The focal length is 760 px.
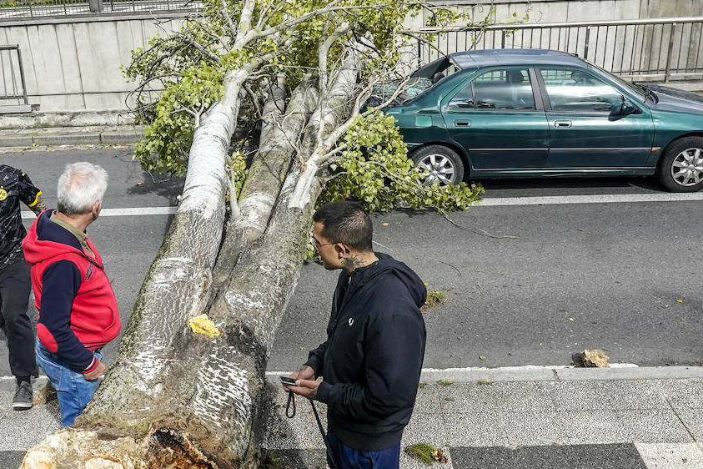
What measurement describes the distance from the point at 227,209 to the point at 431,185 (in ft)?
8.29

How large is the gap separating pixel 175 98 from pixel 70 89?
1137 cm

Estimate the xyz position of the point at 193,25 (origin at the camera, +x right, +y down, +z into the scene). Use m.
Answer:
(-1.97, -2.59, 9.46)

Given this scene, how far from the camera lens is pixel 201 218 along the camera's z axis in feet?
18.6

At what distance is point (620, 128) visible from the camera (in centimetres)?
900

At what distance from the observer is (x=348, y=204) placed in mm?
3332

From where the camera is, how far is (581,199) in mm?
9268

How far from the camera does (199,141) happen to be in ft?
22.6

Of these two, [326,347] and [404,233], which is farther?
[404,233]

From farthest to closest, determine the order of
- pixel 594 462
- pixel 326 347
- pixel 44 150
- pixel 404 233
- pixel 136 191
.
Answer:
pixel 44 150 > pixel 136 191 > pixel 404 233 > pixel 594 462 > pixel 326 347

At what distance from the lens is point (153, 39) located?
32.5 feet

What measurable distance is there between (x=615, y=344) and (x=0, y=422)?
4.53 metres

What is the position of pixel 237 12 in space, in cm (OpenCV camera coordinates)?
(-148, -287, 988)

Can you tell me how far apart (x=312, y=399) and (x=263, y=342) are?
1.30 meters

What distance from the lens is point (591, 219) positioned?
8599 millimetres

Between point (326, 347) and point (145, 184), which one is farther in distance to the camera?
point (145, 184)

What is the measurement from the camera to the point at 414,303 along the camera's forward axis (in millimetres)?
3192

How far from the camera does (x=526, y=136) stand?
901 cm

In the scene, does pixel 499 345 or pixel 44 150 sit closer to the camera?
pixel 499 345

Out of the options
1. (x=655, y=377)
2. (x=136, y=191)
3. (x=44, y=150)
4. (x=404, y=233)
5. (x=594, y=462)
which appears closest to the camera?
(x=594, y=462)

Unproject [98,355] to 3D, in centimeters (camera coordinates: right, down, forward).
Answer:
(-141, 67, 416)

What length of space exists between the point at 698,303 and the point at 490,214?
274 cm

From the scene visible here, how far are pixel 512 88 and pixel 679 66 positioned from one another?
21.5 feet
